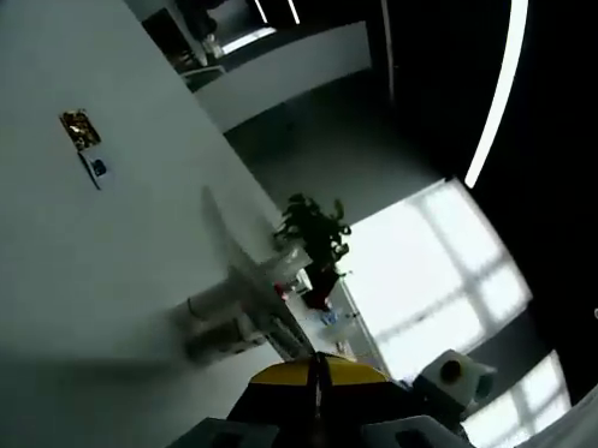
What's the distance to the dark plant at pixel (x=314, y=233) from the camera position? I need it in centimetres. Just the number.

108.3

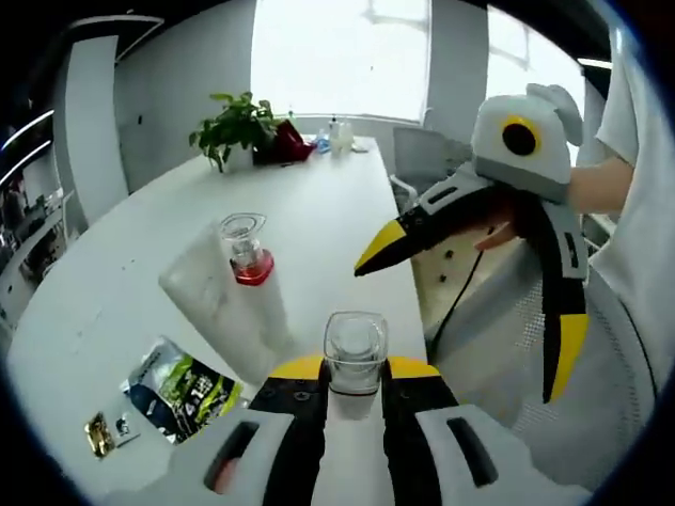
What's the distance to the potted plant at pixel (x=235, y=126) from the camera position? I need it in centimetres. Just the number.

68.7

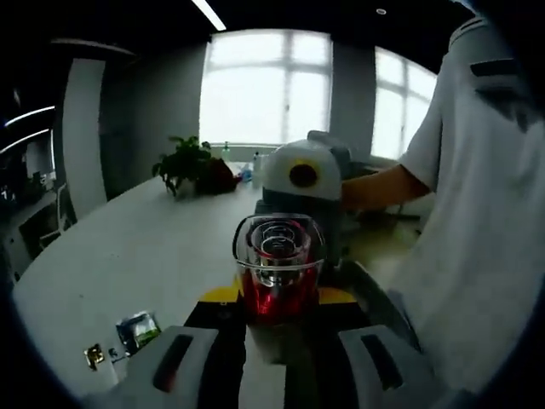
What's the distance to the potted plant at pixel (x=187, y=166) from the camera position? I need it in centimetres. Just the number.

88.6

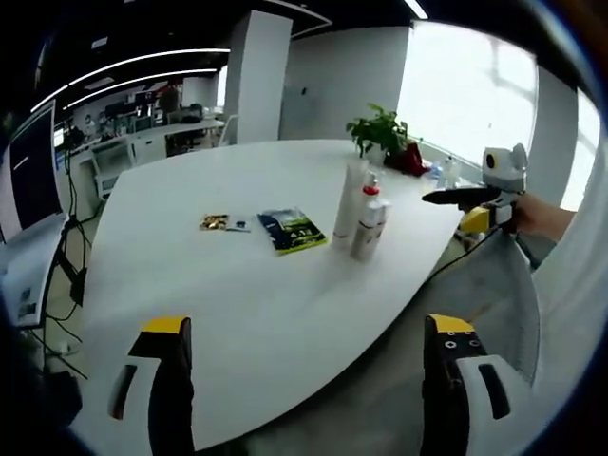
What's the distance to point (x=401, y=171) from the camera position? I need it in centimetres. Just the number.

106.9

